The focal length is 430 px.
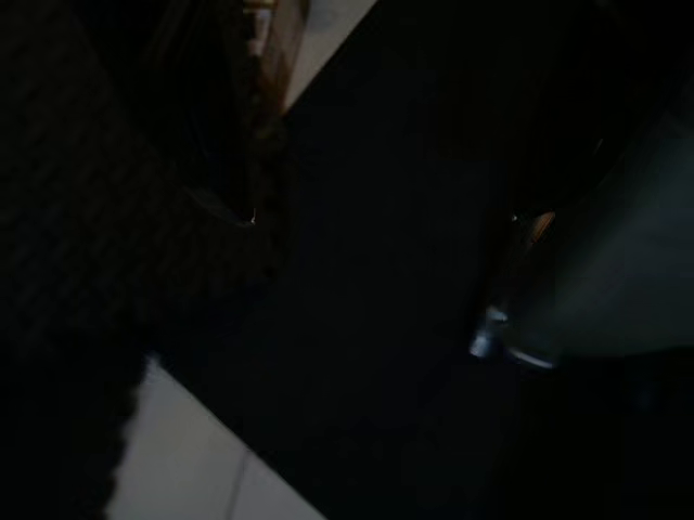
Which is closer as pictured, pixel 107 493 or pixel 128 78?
pixel 128 78

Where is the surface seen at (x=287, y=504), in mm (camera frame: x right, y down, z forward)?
(-81, 319, 575)

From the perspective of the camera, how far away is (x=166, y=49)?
0.064 meters

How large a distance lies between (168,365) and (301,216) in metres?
0.306

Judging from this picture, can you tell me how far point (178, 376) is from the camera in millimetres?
628

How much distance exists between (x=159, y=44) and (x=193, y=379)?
62.8 cm

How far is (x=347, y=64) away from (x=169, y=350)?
1.912ft

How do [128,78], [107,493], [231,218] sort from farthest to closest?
1. [107,493]
2. [231,218]
3. [128,78]

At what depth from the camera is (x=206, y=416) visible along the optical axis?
61.4cm

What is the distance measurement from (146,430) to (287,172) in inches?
17.74

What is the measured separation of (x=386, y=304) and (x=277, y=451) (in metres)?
0.259

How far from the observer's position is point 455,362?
0.611 meters

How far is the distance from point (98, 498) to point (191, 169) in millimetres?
685

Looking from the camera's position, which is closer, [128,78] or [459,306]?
[128,78]

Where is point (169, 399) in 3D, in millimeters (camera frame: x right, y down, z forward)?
(-260, 191, 620)

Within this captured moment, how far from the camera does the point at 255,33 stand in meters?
0.690

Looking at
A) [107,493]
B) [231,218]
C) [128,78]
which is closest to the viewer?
[128,78]

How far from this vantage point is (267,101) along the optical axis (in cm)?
71.7

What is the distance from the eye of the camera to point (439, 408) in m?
0.597

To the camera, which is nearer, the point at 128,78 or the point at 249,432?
the point at 128,78

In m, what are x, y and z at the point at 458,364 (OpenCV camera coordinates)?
(0.157, 0.137, 0.610)

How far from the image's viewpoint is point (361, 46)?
31.19 inches

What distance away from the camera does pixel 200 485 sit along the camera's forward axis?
1.928 feet
